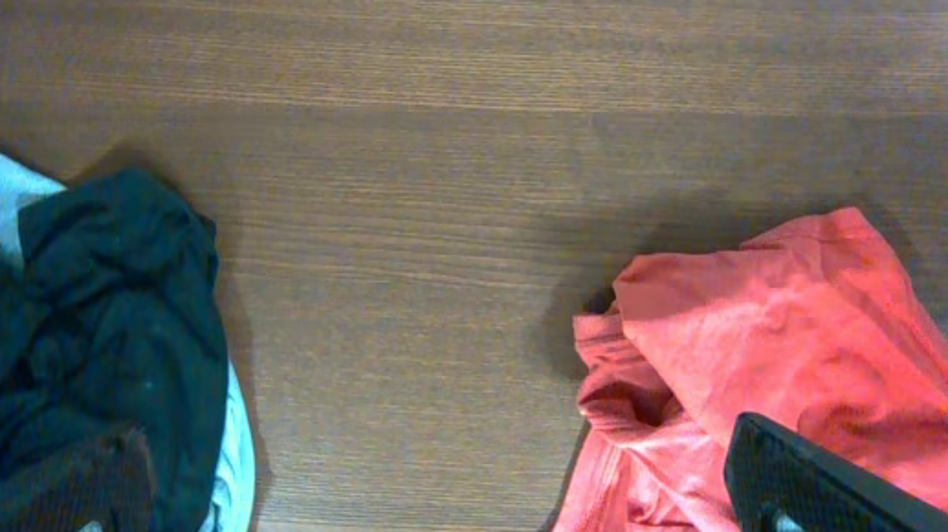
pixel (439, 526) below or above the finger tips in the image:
below
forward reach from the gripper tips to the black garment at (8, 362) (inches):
7.3
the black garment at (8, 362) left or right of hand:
left
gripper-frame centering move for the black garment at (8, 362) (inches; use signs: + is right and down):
-9.3, 5.1
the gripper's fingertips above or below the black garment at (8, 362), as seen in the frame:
below
